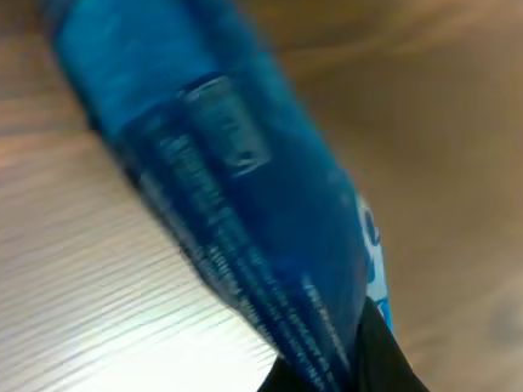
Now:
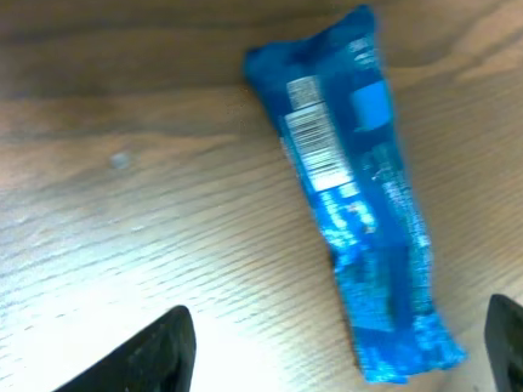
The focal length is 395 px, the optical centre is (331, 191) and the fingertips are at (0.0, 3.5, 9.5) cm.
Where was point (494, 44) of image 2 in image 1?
[428, 15]
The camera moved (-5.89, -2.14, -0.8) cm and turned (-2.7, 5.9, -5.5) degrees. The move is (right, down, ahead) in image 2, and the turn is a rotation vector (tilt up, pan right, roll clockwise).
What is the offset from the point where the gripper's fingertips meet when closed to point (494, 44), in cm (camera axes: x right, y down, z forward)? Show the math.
Match in image 1: (428, 15)
Lens distortion: small
Without the rotation = (428, 15) rotated by (2.7, -5.9, 5.5) degrees = (405, 5)
Shift in x = 405 - 494 = -89 px
Pixels from centre = 405 - 331 = 74 px
Depth = (focal length * move right - pixels from centre * move ahead) / shift = (395 * (-5.89) - 74 * (-0.8)) / (-89) = (-2326.55 - (-59.2)) / (-89) = -2267.35 / (-89) = 25.5 cm
Right of the camera = (x - centre x) * depth / focal length = (494 - 331) * 25.5 / 395 = 10.5 cm
Down from the camera = (y - centre y) * depth / focal length = (44 - 191) * 25.5 / 395 = -9.5 cm
From the fingertips = (right, down, depth) - fingertips = (10.5, -9.5, 25.5) - (0.0, 3.5, 9.5) = (10.5, -13.0, 16.0) cm
Between the fingers? no
